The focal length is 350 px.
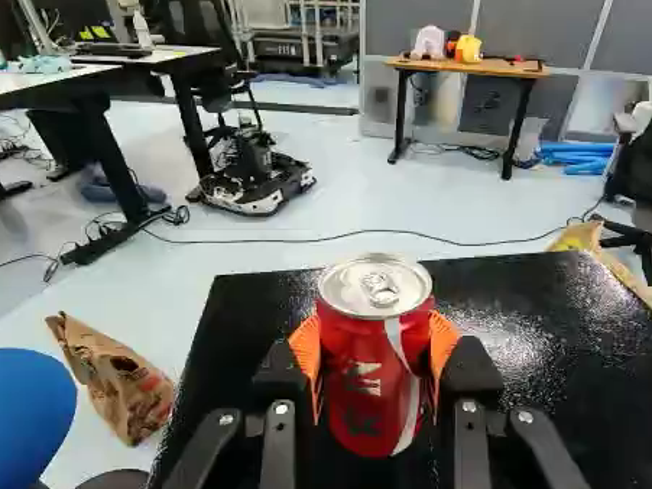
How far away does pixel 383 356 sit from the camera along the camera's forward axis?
0.157 meters

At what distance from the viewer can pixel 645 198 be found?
1.375 metres

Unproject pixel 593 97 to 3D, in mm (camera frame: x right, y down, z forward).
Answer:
(2015, -1114, 2412)

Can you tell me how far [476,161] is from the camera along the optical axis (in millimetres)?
2689

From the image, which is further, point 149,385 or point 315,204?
point 315,204

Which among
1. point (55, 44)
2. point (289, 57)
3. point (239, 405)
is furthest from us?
point (289, 57)

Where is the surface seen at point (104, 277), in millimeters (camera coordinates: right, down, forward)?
(-1008, 157, 1733)

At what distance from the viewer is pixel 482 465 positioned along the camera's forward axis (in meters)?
0.095

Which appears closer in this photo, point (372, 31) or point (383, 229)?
point (383, 229)

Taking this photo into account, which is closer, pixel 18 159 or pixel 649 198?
pixel 649 198

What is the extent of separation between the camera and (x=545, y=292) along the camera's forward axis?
1.155 ft

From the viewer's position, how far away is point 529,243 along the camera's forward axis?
1.780 m

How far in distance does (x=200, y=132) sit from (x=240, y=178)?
1.140ft

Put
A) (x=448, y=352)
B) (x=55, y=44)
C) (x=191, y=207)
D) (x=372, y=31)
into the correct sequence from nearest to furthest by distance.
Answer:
(x=448, y=352)
(x=55, y=44)
(x=191, y=207)
(x=372, y=31)

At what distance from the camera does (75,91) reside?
144.2 centimetres

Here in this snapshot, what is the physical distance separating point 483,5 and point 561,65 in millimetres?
717

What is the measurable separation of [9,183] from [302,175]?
6.746ft

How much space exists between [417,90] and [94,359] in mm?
2731

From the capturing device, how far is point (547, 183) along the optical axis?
2349 mm

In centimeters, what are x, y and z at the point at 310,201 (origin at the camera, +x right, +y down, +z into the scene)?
(-8.8, -26.5, 225.1)

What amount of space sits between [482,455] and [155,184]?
2.771 metres

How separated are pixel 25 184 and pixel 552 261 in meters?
3.193

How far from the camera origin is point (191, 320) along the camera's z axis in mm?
1457
